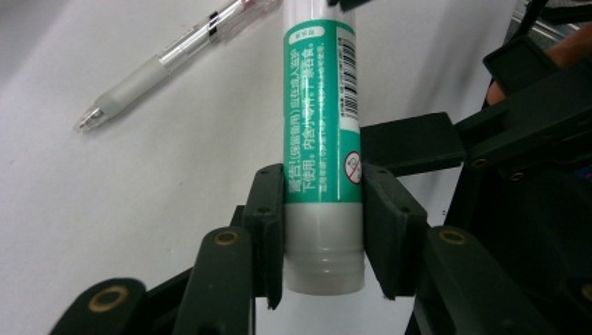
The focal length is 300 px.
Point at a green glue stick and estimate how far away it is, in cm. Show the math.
Position in the image: (321, 150)
Edges: (284, 147), (360, 147)
Apparent span = 360 − 284 = 76 px
True span ≈ 2.1 cm
Distance = focal length × true span ÷ apparent span = 300 × 2.1 ÷ 76 = 8.3 cm
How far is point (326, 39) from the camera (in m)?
0.08
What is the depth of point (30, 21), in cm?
16.4
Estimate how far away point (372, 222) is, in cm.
7.8
